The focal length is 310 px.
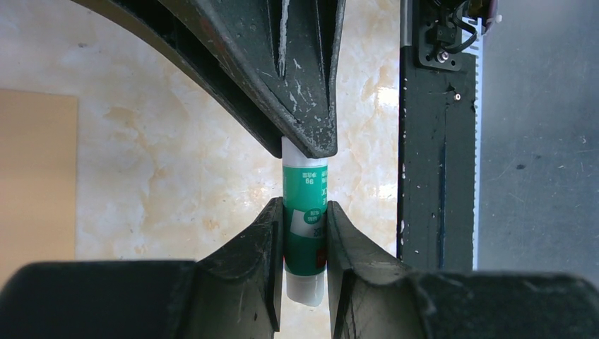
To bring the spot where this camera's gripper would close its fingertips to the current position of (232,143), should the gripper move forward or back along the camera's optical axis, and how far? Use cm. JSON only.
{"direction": "forward", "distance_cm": 12.6}

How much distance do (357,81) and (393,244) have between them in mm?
189

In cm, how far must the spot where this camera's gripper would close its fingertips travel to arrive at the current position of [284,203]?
2.0

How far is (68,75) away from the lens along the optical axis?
22.5 cm

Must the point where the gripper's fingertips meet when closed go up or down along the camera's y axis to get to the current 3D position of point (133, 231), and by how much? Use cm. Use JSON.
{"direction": "down", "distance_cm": 3.1}

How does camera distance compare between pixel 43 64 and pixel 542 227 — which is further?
pixel 542 227

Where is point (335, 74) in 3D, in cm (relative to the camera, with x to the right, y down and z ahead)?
(1.1, -3.4, 11.0)

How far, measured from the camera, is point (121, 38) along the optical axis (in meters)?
0.24

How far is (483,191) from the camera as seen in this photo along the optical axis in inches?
15.95

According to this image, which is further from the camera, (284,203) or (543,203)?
(543,203)

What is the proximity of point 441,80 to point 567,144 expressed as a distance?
284mm

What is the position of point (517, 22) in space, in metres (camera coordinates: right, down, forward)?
(0.302, -0.208, 0.427)

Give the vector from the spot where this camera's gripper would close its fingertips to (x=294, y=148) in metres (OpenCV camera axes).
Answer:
(-0.004, -0.028, -0.027)

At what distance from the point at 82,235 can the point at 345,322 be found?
23.5 centimetres

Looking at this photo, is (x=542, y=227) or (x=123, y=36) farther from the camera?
(x=542, y=227)

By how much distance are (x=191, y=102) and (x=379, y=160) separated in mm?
204

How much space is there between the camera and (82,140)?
0.23 metres

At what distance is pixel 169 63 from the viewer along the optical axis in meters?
0.25

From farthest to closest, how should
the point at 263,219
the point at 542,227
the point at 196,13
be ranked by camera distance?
the point at 542,227 → the point at 263,219 → the point at 196,13

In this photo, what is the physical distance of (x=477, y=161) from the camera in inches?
15.71

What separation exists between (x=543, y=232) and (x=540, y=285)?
554 millimetres

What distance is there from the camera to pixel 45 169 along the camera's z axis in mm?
221

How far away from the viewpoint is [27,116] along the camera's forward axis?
8.49 inches

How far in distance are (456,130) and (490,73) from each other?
10.2 cm

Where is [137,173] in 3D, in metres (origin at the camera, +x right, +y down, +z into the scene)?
(-0.135, 0.003, 0.245)

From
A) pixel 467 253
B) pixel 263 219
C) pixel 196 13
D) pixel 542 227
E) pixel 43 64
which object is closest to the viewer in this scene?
pixel 196 13

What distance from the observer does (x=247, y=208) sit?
282 mm
